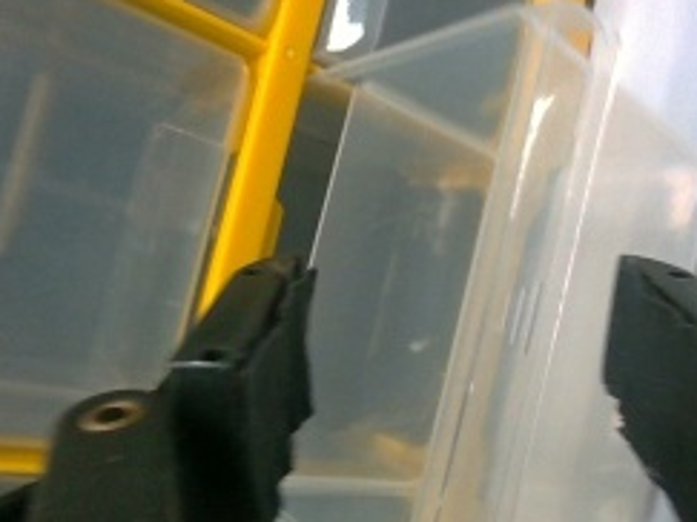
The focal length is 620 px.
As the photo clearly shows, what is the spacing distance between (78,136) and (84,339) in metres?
0.05

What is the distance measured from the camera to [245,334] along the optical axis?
7.9 centimetres

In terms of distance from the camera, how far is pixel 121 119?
6.69 inches

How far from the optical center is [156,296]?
0.576ft

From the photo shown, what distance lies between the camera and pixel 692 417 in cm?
7.7

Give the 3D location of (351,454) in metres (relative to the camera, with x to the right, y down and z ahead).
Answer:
(0.001, 0.062, 0.199)

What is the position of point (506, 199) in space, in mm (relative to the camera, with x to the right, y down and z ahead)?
(29, -11, 112)

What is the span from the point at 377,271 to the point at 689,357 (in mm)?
130

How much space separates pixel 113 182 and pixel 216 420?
114mm

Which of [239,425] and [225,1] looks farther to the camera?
[225,1]

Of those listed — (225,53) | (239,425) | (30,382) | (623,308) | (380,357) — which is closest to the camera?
(239,425)

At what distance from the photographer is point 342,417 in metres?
0.20

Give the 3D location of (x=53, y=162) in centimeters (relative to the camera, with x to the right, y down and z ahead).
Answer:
(-7.3, -2.4, 16.2)

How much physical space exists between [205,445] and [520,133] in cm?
7.7

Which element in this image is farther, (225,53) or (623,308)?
(225,53)

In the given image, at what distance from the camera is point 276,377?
0.273 ft

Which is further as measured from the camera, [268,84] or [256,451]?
[268,84]

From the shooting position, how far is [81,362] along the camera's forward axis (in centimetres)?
16.7

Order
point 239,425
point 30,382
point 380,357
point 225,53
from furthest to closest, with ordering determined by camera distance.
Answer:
point 380,357, point 225,53, point 30,382, point 239,425

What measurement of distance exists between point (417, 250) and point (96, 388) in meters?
0.11

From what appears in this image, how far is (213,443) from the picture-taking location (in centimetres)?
7.3

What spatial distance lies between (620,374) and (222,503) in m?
0.07

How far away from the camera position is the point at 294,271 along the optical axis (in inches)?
3.96
